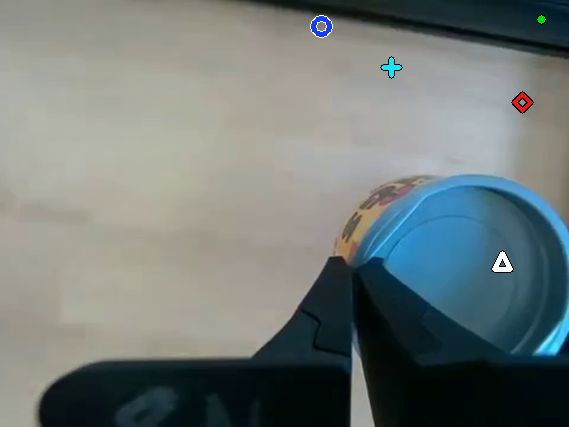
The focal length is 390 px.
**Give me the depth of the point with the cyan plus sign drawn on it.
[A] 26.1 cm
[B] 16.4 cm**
[B] 16.4 cm

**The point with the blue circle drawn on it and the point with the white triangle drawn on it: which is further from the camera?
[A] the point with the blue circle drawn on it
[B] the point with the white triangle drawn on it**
[A] the point with the blue circle drawn on it

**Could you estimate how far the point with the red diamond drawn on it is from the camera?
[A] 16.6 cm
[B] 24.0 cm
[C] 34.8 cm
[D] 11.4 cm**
[A] 16.6 cm

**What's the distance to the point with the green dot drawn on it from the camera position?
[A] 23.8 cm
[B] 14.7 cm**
[B] 14.7 cm

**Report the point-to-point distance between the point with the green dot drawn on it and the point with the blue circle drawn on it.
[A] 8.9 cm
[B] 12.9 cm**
[A] 8.9 cm

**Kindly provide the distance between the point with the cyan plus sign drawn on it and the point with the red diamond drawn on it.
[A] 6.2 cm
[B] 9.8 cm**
[A] 6.2 cm

